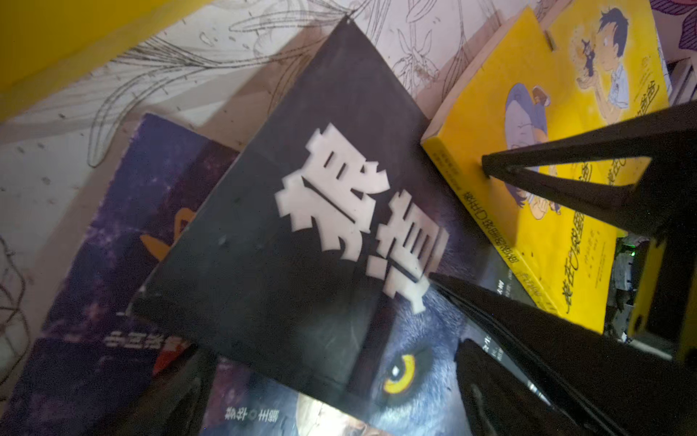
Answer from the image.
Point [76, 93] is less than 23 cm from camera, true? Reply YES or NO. YES
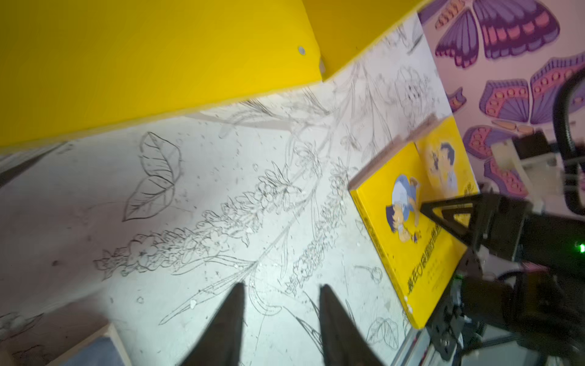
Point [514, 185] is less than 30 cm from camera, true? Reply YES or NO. NO
